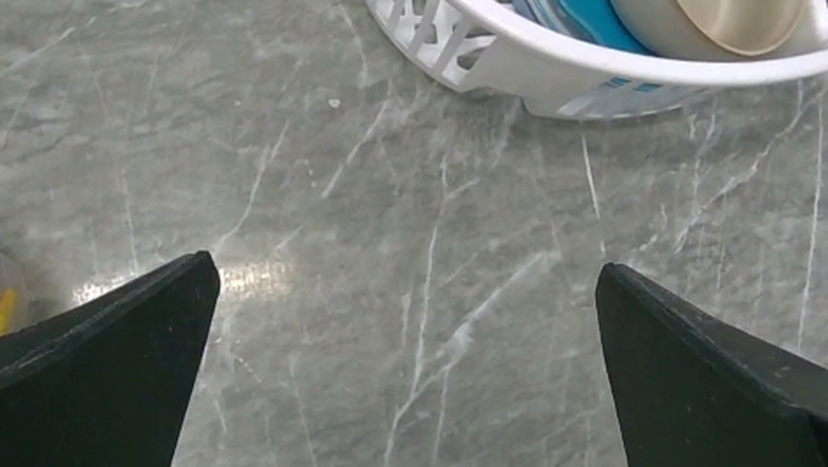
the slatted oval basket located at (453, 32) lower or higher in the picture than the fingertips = higher
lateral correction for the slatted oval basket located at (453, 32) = right
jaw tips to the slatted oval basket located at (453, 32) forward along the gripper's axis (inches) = 9.7
